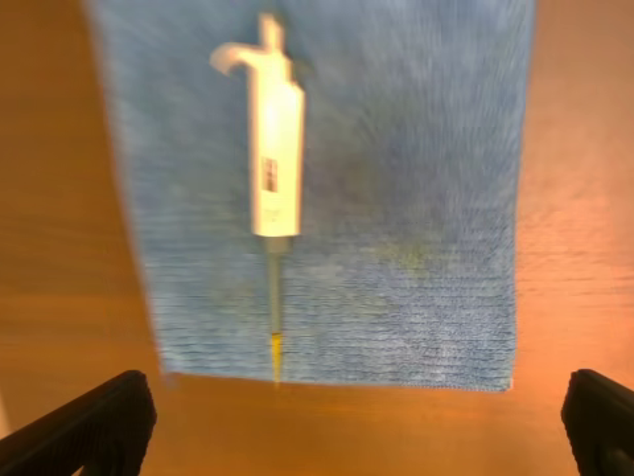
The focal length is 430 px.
* **Euclidean distance the pipette at (x=276, y=132) to pixel (x=355, y=259) (cm):** 9.7
* **pixel (x=427, y=20) vs pixel (x=355, y=259) farther:** pixel (x=355, y=259)
* **depth of the pipette at (x=276, y=132) (cm):** 25.3
* **more remote of pixel (x=58, y=349) and pixel (x=506, y=340):** pixel (x=58, y=349)
